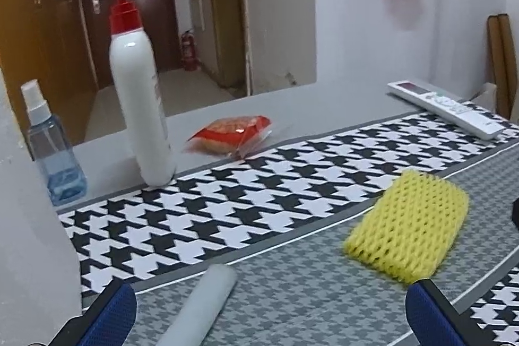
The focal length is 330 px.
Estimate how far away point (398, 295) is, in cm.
18.9
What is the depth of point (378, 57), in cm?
141.9
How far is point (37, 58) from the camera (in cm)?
130.5
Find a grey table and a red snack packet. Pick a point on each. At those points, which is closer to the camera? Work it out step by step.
Grey table: pixel (320, 106), depth: about 44.0 cm
Red snack packet: pixel (230, 132), depth: about 33.6 cm
Depths: 33.6 < 44.0
Closer to the camera: red snack packet
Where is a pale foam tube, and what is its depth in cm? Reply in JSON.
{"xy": [182, 340], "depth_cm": 16.3}
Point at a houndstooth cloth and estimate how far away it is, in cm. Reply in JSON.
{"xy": [267, 199], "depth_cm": 27.9}
